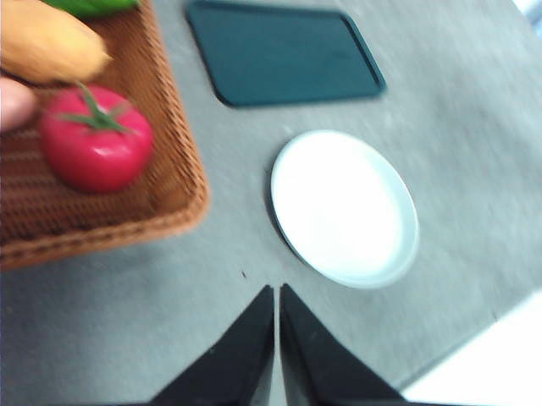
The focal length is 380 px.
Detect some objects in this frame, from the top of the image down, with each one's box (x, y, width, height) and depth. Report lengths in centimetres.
brown basket: [0, 0, 208, 270]; 30.3 cm
yellow potato: [1, 0, 109, 84]; 30.2 cm
dark green tray: [186, 0, 199, 107]; 48.2 cm
red tomato: [39, 85, 113, 108]; 27.2 cm
white plate: [271, 130, 148, 158]; 44.2 cm

